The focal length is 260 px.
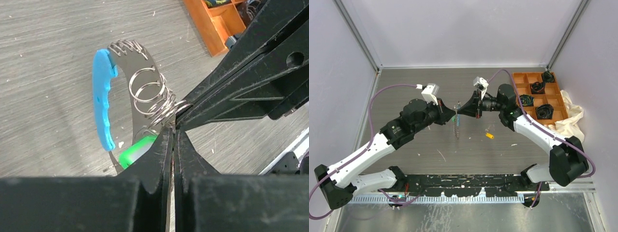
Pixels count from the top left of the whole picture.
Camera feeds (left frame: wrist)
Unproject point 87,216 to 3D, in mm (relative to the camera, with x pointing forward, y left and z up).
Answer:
(33, 8, -12)

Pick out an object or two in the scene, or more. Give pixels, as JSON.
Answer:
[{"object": "keyring", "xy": [148, 93]}]

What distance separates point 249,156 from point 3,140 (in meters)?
0.44

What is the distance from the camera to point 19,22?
1.299 feet

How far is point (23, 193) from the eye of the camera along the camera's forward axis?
3.5 cm

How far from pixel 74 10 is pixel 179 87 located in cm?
23.1

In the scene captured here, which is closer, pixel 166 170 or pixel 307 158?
pixel 166 170

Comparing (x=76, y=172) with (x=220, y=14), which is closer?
(x=76, y=172)

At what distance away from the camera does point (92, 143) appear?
402 millimetres

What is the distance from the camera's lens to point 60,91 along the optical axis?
15.70 inches

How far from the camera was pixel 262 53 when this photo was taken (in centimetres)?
14.5

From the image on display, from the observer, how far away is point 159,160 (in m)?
0.10

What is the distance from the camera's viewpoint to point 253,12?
1.861 ft

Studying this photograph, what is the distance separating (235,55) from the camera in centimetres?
15.0

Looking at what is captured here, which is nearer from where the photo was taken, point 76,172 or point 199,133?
point 76,172

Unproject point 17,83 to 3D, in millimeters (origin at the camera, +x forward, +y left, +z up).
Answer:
(376, 193, 46)

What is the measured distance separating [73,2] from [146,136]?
0.38 m

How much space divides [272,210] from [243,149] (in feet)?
1.75
